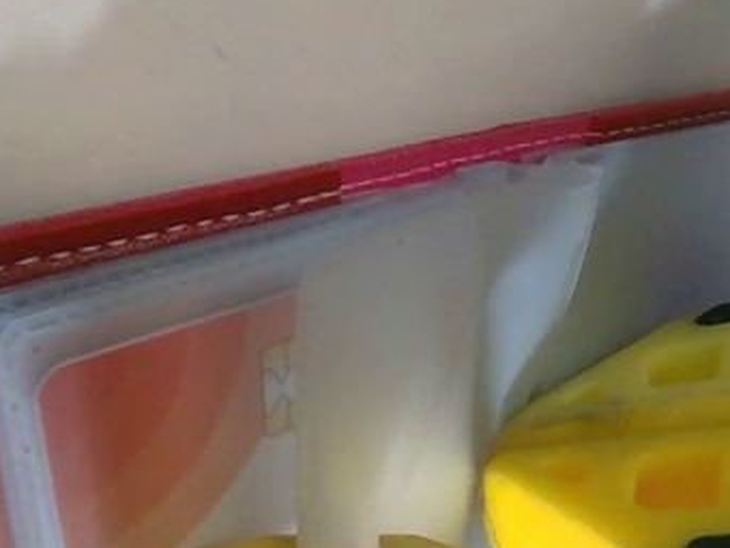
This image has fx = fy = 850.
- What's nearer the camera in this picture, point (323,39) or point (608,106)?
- Point (323,39), by the look of it.
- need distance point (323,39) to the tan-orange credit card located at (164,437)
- That's roughly 44 millimetres.
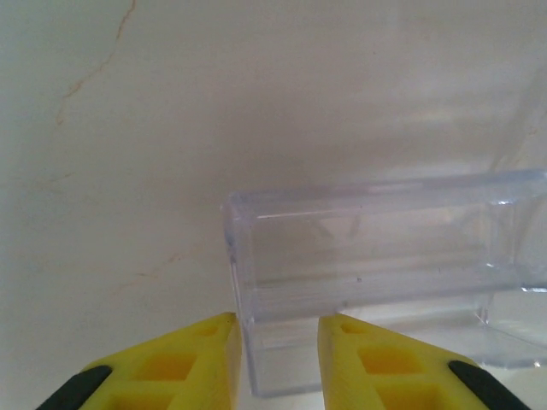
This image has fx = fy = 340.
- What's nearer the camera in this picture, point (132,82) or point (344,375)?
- Point (344,375), by the look of it.
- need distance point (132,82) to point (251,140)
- That's roughly 46 millimetres.
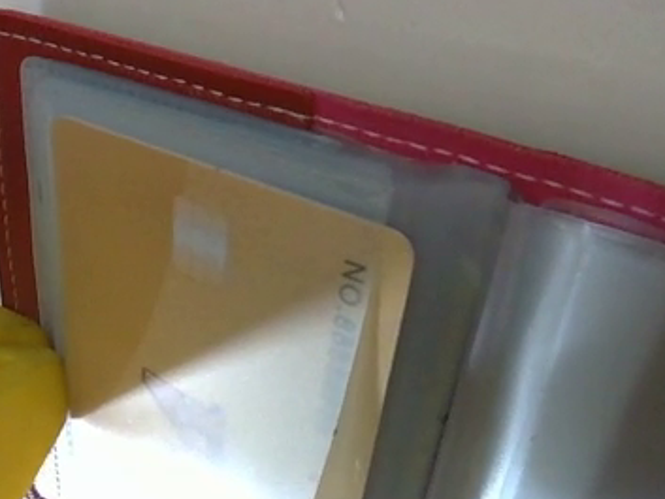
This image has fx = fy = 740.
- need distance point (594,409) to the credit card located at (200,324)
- That's roughly 48 millimetres.
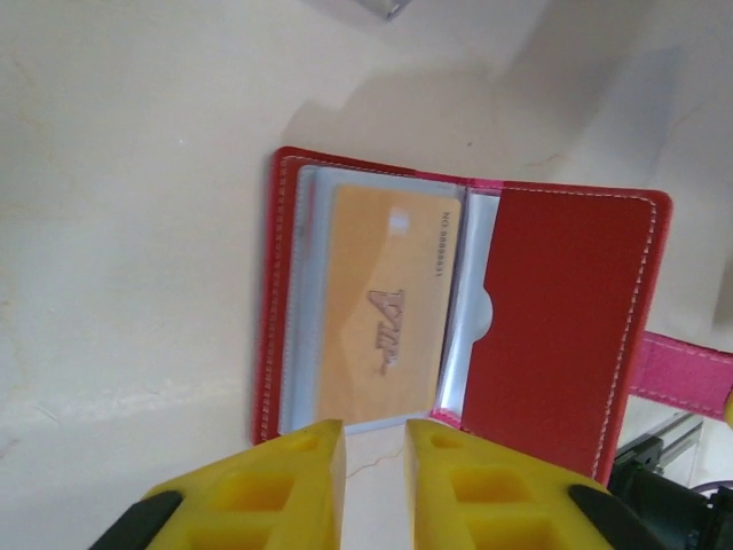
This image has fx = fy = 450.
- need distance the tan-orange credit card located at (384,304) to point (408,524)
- That's roughly 129 millimetres.
